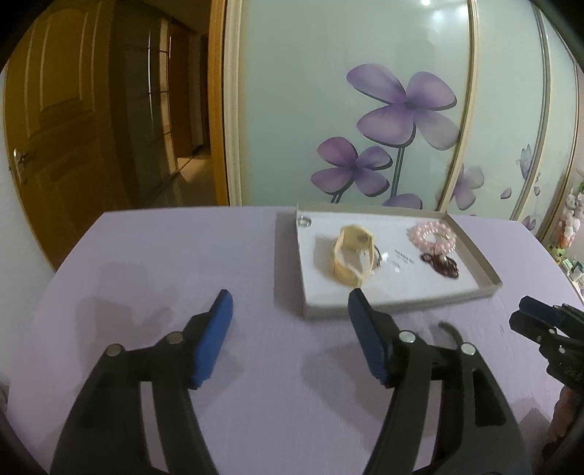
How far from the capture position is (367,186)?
0.73 m

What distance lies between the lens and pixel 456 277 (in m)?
0.26

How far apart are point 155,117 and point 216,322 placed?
241.2 cm

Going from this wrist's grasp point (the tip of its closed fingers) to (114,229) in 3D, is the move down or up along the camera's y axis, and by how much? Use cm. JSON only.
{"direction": "up", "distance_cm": 5.1}

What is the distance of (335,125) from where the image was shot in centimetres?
59.6

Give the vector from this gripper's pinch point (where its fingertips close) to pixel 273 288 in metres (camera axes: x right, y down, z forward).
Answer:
(-0.019, 0.020, 0.112)

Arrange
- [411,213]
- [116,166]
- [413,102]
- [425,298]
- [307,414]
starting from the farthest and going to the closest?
[116,166]
[413,102]
[411,213]
[425,298]
[307,414]

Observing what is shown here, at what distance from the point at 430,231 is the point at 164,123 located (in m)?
2.58

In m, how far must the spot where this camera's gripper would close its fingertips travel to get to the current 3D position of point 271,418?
0.11

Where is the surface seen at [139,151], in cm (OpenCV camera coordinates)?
(-128.5, -73.4, 147.4)

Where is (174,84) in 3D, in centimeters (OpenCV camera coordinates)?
(-148.0, -194.2, 205.4)

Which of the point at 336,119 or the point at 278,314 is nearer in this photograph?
the point at 278,314

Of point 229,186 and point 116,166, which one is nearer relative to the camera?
point 229,186

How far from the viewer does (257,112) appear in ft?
1.83

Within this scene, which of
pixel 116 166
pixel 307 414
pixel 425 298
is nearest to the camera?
pixel 307 414

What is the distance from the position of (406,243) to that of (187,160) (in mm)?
3226

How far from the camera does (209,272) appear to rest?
255 mm

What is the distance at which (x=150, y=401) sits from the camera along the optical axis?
0.12 m

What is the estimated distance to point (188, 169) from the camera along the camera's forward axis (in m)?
2.62

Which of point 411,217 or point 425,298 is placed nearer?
point 425,298

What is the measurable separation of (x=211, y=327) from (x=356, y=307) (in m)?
0.07

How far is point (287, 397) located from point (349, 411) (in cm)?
5.3

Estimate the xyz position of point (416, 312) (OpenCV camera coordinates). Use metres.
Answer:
(0.143, 0.084, 0.217)

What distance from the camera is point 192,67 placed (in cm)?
234.8

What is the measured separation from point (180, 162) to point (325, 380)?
322.7 centimetres

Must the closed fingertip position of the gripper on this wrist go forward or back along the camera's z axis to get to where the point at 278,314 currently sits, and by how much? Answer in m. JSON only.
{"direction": "forward", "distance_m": 0.086}

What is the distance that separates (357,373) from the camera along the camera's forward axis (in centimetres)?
16.6
